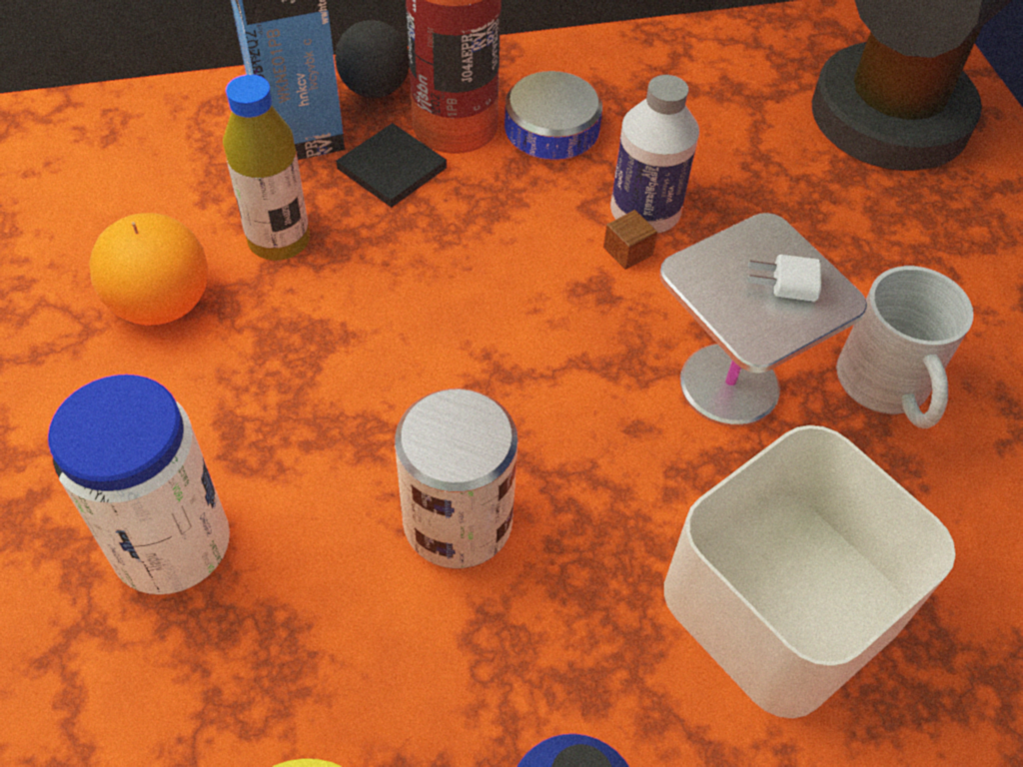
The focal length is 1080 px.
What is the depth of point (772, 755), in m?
0.654
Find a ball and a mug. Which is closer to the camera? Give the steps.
Ball: pixel (372, 59), depth ~ 93.6 cm
Mug: pixel (898, 359), depth ~ 75.4 cm
Compare the depths: 75.4 < 93.6
Closer to the camera: mug
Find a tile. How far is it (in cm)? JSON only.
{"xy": [392, 165], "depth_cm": 92.4}
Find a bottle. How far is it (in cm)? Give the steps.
Position in the image: (656, 155)
Edges: (641, 216), (672, 75)
Apparent size = sqrt((672 - 641)**2 + (216 - 75)**2) = 144 px
Physical size ~ 11.6 cm
Distance = focal length * physical size / apparent size = 1080 * 11.6 / 144 = 87.0 cm
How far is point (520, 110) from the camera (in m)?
0.933
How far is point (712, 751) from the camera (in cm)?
65.4
